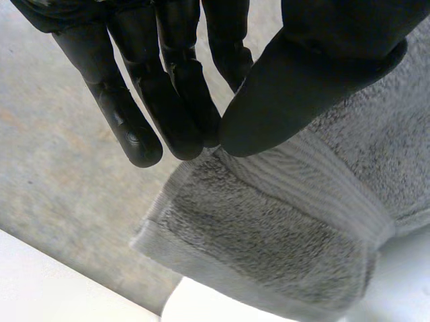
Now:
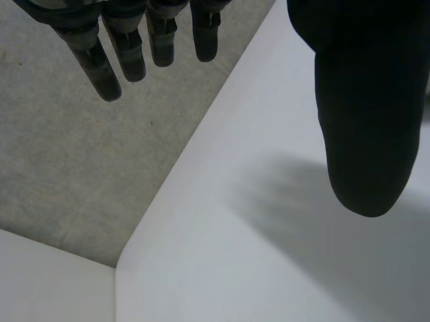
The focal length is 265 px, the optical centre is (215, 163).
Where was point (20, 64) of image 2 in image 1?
[116, 141]
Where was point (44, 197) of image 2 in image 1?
[112, 247]
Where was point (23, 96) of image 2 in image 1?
[113, 165]
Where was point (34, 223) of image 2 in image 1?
[101, 268]
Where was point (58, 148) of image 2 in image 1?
[131, 207]
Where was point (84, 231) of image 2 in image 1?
[139, 279]
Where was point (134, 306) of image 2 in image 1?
out of view
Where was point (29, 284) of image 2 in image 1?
out of view
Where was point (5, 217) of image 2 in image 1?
[80, 261]
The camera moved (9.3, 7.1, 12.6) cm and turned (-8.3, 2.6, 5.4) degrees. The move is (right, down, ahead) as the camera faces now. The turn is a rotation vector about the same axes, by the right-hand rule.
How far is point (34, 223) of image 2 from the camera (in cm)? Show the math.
In image 1: (101, 268)
Lens distortion: small
Without the rotation = (101, 268) rotated by (8.3, -2.6, -5.4) degrees = (101, 238)
Disparity in x = 101 - 34 = 67 px
Pixels from centre = 101 - 215 = -114 px
Depth = (focal length * move right - pixels from centre * move ahead) / disparity = (265 * 9.3 - (-114) * 12.6) / 67 = (2464.5 - (-1436.4)) / 67 = 3900.9 / 67 = 58.2 cm
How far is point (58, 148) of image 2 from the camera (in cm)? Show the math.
In image 1: (131, 207)
Lens distortion: small
Without the rotation = (131, 207) rotated by (8.3, -2.6, -5.4) degrees = (122, 177)
Disparity in x = 122 - 58 = 64 px
Pixels from centre = 122 - 215 = -93 px
Depth = (focal length * move right - pixels from centre * move ahead) / disparity = (265 * 9.3 - (-93) * 12.6) / 64 = (2464.5 - (-1171.8)) / 64 = 3636.3 / 64 = 56.8 cm
